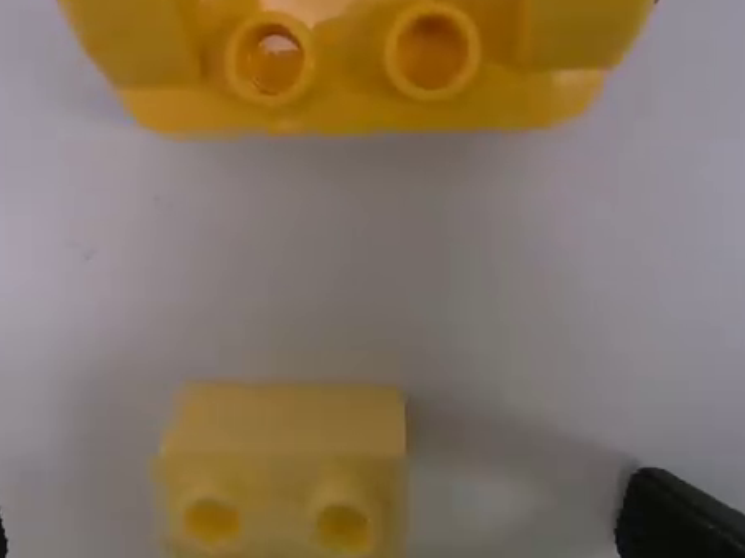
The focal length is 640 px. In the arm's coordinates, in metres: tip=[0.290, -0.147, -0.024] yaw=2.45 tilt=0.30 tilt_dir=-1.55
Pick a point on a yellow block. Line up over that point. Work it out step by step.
Yellow block: pixel (282, 445)
Where the gripper would land: (311, 511)
Offset right in the image ≈ -0.002 m
Offset up in the image ≈ 0.015 m
Image right, in the arm's axes = (cos(yaw), sin(yaw)) = (cos(2.45), sin(2.45)) = (-0.770, 0.638)
Image up, in the arm's axes = (-sin(yaw), cos(yaw)) = (-0.638, -0.770)
Move = offset right · image right + offset up · image up = -0.002 · (-0.770, 0.638) + 0.015 · (-0.638, -0.770) = (-0.008, -0.013) m
New position = tip + move = (0.290, -0.147) + (-0.008, -0.013) = (0.282, -0.160) m
Length of the move = √((-0.008)² + (-0.013)²) = 0.015 m
Lined up before the move (within 0.02 m)? 0.015 < 0.02, so yes
